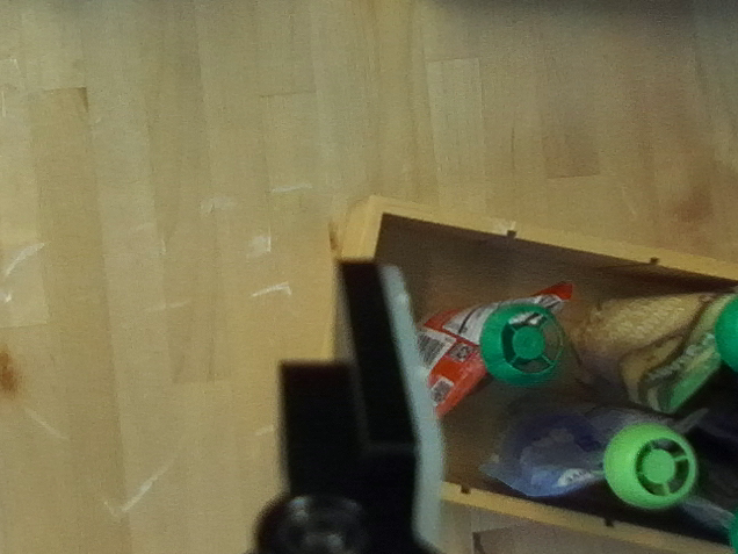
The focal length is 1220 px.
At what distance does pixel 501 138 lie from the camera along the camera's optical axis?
2.043ft

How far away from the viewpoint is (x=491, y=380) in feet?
2.04

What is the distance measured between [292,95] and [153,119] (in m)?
0.07

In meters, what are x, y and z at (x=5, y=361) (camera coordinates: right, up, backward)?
(-0.176, -0.041, -0.575)

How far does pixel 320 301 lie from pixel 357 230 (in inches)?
1.82

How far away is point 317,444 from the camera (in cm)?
13.8

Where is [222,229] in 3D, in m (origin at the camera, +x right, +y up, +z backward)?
(-0.073, 0.023, -0.596)

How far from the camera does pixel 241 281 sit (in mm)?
597

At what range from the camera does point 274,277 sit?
60.0 centimetres

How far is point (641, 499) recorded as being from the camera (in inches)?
19.92

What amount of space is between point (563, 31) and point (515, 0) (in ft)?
0.10

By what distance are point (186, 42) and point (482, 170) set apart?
0.527 feet

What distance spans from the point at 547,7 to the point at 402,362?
51.6cm

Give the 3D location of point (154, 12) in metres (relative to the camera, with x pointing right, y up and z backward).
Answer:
(-0.106, 0.130, -0.592)

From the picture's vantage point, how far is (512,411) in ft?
2.03

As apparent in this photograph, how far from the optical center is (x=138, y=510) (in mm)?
585

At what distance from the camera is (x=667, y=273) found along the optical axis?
592 mm
